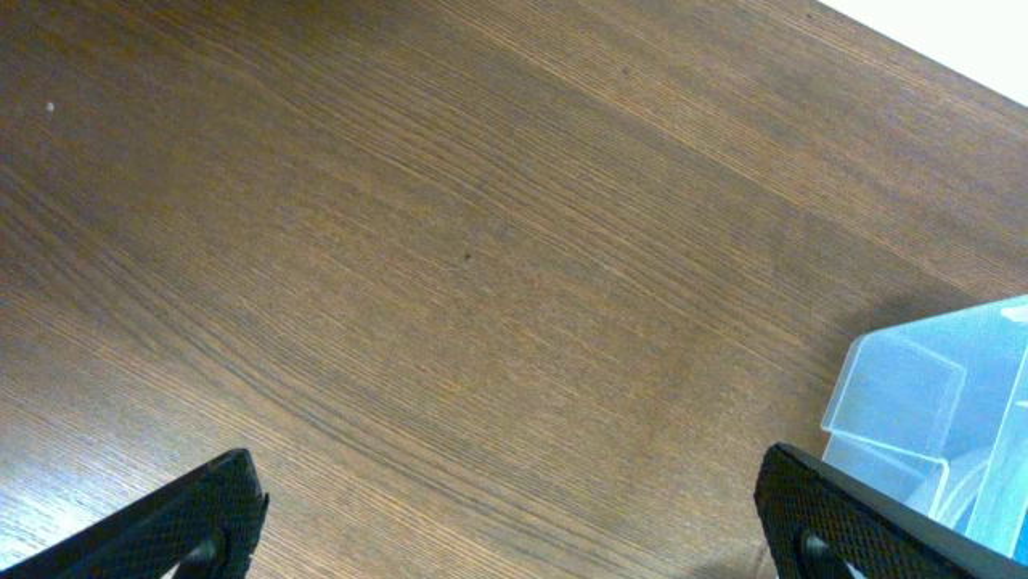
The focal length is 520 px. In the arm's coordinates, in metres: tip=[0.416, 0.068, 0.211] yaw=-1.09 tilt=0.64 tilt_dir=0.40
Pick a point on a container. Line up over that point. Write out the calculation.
Container: pixel (926, 415)
Where the gripper would land: (491, 412)
Error right in the picture: about 0.271 m
Error up in the picture: about 0.001 m
Picture right, in the arm's axes = (cos(yaw), sin(yaw)) = (cos(-1.09), sin(-1.09)) = (0.462, -0.887)
Picture up, in the arm's axes = (-sin(yaw), cos(yaw)) = (0.887, 0.462)
Move = error right * picture right + error up * picture up = 0.271 * (0.462, -0.887) + 0.001 * (0.887, 0.462) = (0.126, -0.240) m
Goal = tip + move = (0.416, 0.068) + (0.126, -0.240) = (0.542, -0.172) m
Distance to move = sqrt(0.126^2 + (-0.240)^2) = 0.271 m
Lined up already (within 0.02 m)? 0.271 >= 0.02, so no
